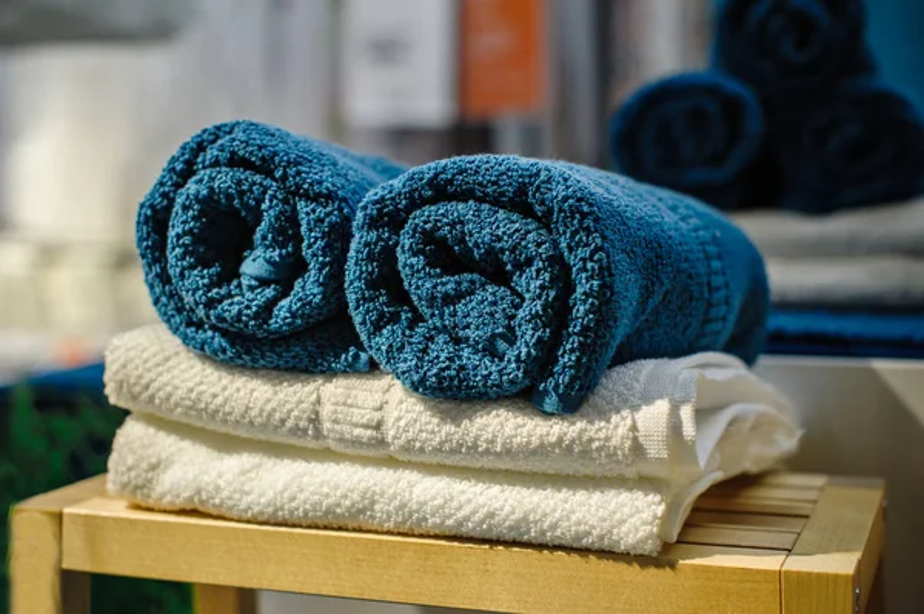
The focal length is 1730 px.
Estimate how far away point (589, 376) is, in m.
0.878
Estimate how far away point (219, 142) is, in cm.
95.6
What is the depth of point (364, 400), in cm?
93.8
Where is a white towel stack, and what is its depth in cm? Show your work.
Position in the image: (439, 448)
Edge pixels: (119, 436), (784, 454)
Apparent size = √((784 − 119)² + (454 − 436)²) = 665 px
Actual size ≈ 36.2 cm
Distance = focal length × actual size / apparent size = 1730 × 36.2 / 665 = 94.2 cm
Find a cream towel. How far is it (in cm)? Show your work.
Position in the image: (467, 431)
Edge pixels: (107, 390), (795, 436)
Apparent size = √((795 − 107)² + (436 − 390)²) = 690 px
Actual size ≈ 37.3 cm
Distance = focal length × actual size / apparent size = 1730 × 37.3 / 690 = 93.5 cm
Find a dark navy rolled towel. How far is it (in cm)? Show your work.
Position in the image: (544, 279)
Edge pixels: (347, 273), (766, 282)
Apparent size = √((766 − 347)² + (282 − 273)²) = 419 px
Actual size ≈ 21.7 cm
Distance = focal length × actual size / apparent size = 1730 × 21.7 / 419 = 89.6 cm
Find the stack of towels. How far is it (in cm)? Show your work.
Position in the image: (438, 343)
Edge pixels: (117, 337), (783, 399)
Apparent size = √((783 − 117)² + (399 − 337)²) = 669 px
Actual size ≈ 36.0 cm
Distance = focal length × actual size / apparent size = 1730 × 36.0 / 669 = 93.1 cm
